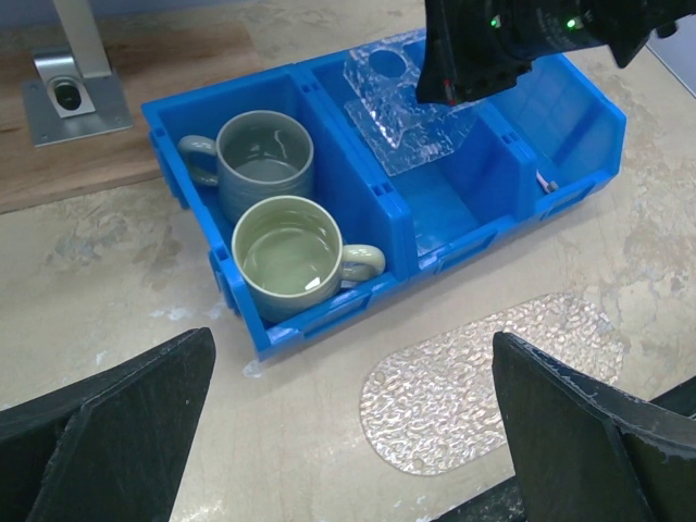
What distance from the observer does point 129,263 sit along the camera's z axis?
1.550 feet

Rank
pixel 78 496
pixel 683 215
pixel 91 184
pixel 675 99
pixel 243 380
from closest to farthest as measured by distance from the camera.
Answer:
pixel 78 496
pixel 243 380
pixel 91 184
pixel 683 215
pixel 675 99

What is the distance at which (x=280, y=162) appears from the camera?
504 millimetres

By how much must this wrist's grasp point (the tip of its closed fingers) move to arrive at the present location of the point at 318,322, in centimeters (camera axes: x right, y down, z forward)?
(-2.7, 2.9, 26.7)

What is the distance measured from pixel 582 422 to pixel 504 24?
28.5 cm

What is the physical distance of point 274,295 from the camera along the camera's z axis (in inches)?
14.80

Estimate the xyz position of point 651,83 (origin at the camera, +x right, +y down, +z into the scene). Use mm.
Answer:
(482, -282, 712)

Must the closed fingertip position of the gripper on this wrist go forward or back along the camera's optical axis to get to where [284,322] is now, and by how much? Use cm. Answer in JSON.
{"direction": "forward", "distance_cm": 25.4}

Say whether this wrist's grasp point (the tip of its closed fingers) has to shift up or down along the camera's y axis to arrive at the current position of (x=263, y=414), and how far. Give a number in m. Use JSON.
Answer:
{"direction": "down", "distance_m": 0.111}

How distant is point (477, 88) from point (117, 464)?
33.9 centimetres

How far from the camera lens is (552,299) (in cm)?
50.6

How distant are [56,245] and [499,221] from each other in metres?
0.446

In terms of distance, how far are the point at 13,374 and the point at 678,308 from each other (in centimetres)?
67.8

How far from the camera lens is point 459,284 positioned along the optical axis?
1.648ft

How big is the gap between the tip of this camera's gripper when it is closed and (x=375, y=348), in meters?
0.317

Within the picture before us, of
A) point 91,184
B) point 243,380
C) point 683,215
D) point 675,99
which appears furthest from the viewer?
point 675,99

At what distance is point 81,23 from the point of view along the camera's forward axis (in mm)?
452

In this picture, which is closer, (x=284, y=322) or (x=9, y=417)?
(x=9, y=417)

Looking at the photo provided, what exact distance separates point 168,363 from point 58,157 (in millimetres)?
488

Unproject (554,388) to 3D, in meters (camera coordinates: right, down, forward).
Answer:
(0.043, 0.027, 0.095)

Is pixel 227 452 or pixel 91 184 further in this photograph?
pixel 91 184

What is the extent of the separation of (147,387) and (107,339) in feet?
1.230

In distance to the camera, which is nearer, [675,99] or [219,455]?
[219,455]

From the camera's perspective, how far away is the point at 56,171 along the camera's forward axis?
19.71 inches

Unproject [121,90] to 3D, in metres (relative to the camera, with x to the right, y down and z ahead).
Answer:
(-0.262, -0.197, 0.556)

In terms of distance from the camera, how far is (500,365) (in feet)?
0.447

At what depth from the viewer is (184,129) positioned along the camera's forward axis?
446mm
